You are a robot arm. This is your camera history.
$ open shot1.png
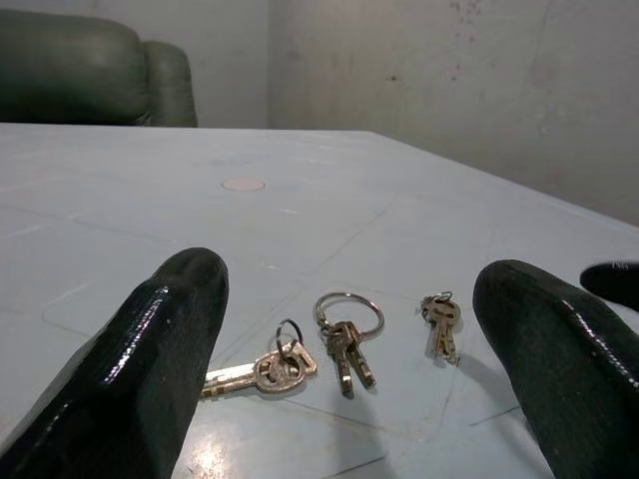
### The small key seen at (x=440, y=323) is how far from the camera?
24.3 centimeters.

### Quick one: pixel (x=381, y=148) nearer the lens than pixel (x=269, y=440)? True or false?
False.

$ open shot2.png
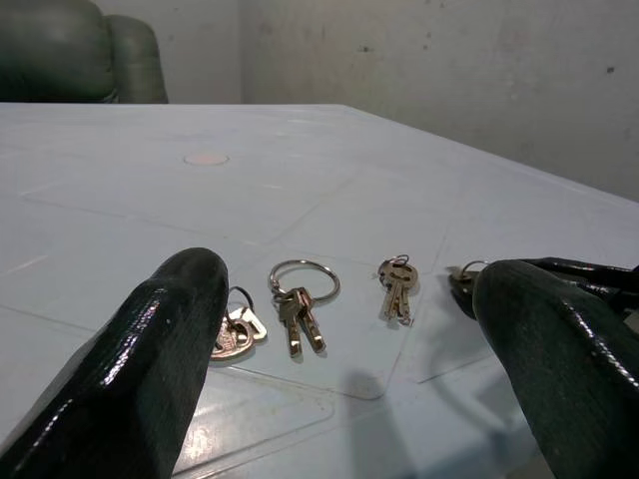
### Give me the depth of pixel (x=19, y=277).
22.7 centimeters.

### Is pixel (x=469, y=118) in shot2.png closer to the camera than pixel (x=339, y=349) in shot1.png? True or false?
False.

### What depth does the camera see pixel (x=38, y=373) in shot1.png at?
18.3 centimeters.

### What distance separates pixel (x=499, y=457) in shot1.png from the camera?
16.6 centimeters.

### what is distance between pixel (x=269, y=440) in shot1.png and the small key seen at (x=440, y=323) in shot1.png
12.5 centimeters.

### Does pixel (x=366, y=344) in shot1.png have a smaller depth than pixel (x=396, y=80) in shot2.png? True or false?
True.

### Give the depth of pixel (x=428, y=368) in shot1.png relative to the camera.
21.1 centimeters.

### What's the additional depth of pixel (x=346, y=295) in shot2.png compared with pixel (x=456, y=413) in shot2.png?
6.8 centimeters.

